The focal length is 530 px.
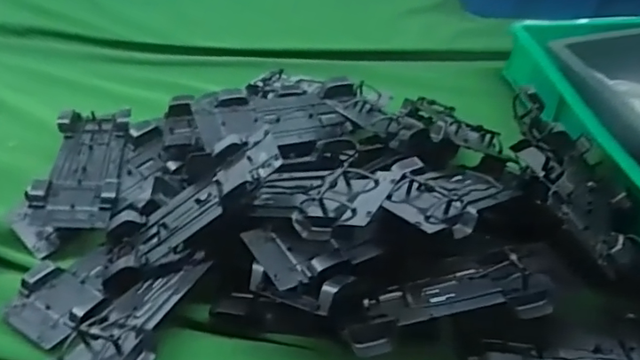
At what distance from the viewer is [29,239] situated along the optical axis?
20.40 inches

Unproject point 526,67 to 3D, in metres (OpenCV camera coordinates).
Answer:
(0.287, -0.156, 0.741)

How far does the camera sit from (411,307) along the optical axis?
415mm

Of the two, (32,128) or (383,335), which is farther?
(32,128)

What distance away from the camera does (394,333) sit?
418 millimetres

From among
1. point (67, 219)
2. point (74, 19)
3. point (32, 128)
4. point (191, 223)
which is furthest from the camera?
point (74, 19)

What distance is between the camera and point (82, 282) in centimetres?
47.1

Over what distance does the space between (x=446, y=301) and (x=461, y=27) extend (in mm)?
638

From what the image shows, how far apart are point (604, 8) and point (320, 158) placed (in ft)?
2.326

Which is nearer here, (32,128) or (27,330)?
(27,330)

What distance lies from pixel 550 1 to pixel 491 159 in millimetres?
534

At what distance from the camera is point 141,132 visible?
1.985 feet

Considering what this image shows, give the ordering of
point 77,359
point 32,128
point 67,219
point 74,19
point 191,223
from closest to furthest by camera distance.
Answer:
1. point 77,359
2. point 191,223
3. point 67,219
4. point 32,128
5. point 74,19

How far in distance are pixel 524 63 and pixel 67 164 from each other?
23.90 inches

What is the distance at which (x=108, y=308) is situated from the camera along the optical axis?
437mm

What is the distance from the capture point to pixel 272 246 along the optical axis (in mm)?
426

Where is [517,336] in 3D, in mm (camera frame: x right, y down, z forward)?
(163, 129, 437)

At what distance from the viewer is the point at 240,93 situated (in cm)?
56.6

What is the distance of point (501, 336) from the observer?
0.439 m

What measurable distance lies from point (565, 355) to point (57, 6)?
101.5 centimetres

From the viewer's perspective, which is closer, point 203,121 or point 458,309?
point 458,309

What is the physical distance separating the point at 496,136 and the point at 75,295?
1.451ft

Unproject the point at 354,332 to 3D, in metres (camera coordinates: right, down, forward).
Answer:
(0.027, 0.119, 0.409)
